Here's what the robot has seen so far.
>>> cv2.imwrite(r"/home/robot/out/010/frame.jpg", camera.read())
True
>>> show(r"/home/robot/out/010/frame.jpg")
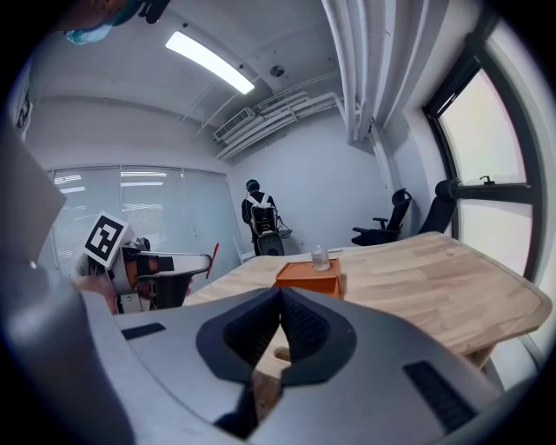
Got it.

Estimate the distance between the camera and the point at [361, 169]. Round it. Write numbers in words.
Six feet.
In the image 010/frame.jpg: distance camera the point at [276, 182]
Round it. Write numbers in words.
Nine feet.
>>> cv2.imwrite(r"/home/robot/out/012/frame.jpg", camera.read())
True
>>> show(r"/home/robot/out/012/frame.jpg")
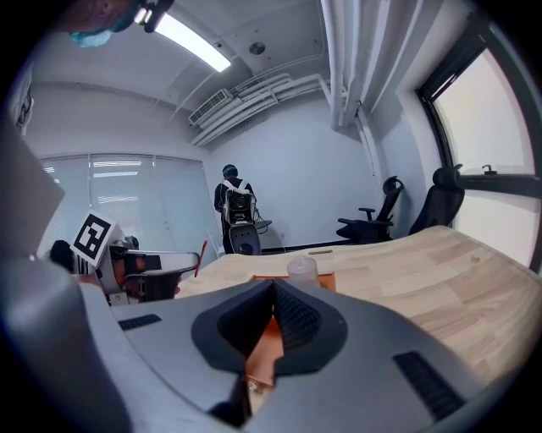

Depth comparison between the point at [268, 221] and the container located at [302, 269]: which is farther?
The point at [268, 221].
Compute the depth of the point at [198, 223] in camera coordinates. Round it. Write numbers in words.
Eight feet.
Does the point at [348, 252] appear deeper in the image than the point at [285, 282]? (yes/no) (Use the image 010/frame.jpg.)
Yes.
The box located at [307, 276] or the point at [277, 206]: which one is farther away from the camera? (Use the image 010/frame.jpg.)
The point at [277, 206].
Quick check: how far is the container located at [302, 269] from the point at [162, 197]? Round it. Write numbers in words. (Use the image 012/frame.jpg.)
Eight feet.
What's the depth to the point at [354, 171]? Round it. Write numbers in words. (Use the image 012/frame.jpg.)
Six feet.
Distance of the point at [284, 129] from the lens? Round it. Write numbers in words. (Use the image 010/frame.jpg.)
Eight feet.
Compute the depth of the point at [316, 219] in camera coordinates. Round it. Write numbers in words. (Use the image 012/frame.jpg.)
Seven feet.
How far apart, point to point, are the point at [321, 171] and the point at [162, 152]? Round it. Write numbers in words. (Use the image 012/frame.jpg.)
Nine feet.
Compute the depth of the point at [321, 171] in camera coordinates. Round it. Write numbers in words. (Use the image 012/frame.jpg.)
Six feet.
